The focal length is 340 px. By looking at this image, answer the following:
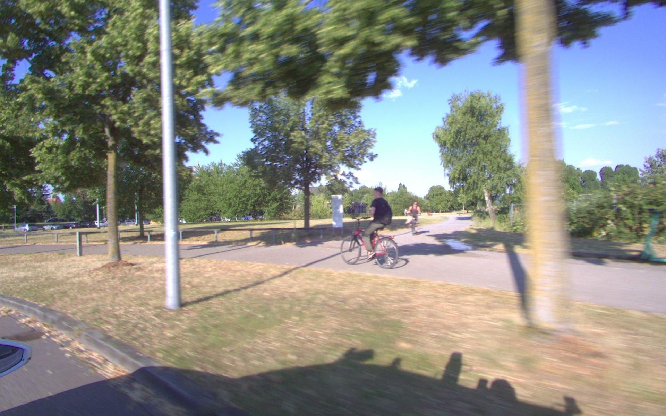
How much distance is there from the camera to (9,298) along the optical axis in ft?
20.3

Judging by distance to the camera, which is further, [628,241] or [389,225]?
[628,241]

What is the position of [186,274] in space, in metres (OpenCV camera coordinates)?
(-3.65, 1.43, 8.44)

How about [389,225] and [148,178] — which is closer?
[389,225]

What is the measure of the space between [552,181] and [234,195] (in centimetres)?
4424

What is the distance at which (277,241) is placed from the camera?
14.6 metres

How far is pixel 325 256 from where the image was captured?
1053cm

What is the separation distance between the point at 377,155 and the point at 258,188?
30.6m

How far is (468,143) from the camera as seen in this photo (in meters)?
28.0

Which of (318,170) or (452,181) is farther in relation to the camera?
(452,181)

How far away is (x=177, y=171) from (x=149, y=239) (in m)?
16.9

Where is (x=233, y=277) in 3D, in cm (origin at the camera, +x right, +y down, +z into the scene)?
(-233, 141, 793)

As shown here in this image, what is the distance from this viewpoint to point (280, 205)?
48.2 metres

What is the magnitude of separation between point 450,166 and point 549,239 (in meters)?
28.5

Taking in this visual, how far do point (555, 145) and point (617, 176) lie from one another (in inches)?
3572

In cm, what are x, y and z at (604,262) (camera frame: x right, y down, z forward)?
(622, 107, 782)

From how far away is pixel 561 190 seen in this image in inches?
127

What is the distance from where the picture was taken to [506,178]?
96.9 feet

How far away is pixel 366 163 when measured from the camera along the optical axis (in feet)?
56.1

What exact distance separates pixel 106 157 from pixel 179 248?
23.6 feet

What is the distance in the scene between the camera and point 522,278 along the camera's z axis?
21.5ft

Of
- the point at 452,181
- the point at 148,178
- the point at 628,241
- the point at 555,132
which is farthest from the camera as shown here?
the point at 452,181

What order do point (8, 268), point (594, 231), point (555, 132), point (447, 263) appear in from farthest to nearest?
point (594, 231), point (8, 268), point (447, 263), point (555, 132)
